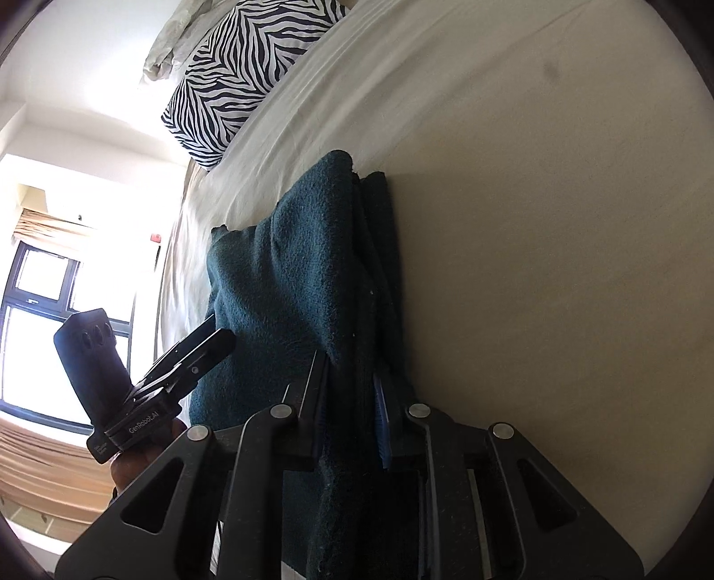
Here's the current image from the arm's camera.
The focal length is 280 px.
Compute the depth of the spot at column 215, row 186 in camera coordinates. Maybe 48.3 cm.
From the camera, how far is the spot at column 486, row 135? Looks like 9.0 cm.
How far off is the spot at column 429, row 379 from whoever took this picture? Roughly 9.6 cm from the viewpoint.
